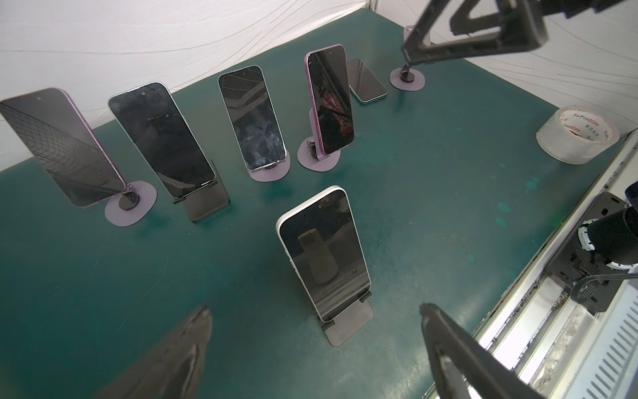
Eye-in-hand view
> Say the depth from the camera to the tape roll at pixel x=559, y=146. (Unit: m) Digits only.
0.407
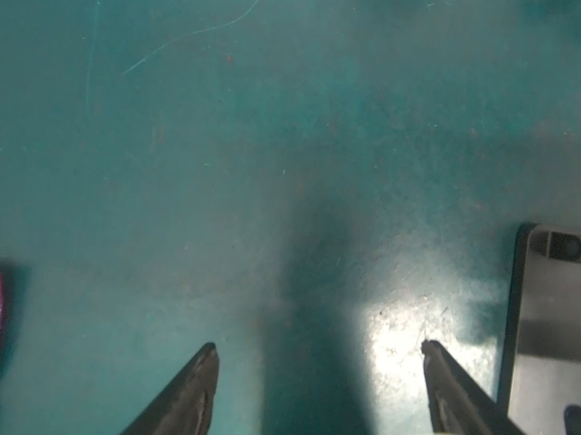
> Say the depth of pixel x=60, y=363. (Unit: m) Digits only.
0.188
